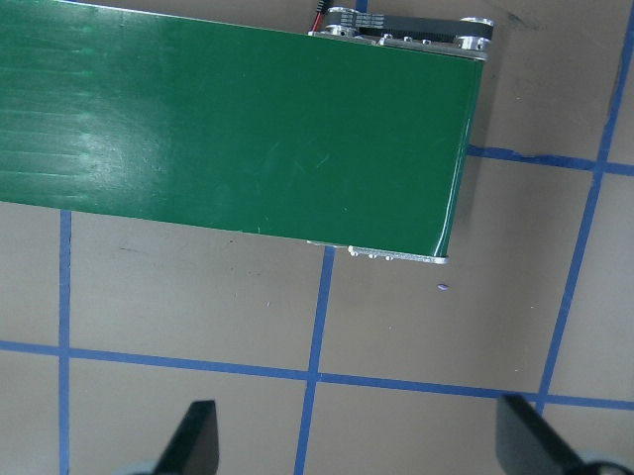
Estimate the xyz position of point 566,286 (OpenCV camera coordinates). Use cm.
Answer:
(24.0, 4.9, 44.9)

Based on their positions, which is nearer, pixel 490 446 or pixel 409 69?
pixel 409 69

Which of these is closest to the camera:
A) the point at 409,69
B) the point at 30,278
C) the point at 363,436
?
the point at 409,69

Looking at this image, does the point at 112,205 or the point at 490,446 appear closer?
the point at 112,205

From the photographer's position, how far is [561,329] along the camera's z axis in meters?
0.458

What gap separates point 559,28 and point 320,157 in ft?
0.806

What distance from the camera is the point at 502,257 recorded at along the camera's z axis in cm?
44.1

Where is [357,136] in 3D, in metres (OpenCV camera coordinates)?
(0.027, -0.077, 0.349)

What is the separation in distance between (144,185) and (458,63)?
253 mm

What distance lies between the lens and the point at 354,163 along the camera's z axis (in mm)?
353

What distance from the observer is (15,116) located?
34.2 centimetres

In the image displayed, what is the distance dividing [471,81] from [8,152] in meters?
0.352

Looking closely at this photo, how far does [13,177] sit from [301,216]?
0.727 feet

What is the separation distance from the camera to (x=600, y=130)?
16.45 inches

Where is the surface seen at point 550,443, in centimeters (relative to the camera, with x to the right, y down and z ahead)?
(5.7, 5.2, 11.3)

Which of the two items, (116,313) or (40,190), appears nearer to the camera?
(40,190)

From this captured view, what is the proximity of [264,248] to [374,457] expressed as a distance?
25.3cm

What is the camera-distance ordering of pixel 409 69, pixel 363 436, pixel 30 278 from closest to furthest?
pixel 409 69
pixel 30 278
pixel 363 436

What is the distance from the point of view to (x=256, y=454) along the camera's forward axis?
47.7cm

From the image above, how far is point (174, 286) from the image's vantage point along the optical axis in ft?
1.433

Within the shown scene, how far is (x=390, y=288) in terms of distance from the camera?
44.3cm

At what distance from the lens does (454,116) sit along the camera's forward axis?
34.6 cm

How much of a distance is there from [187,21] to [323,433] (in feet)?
1.315
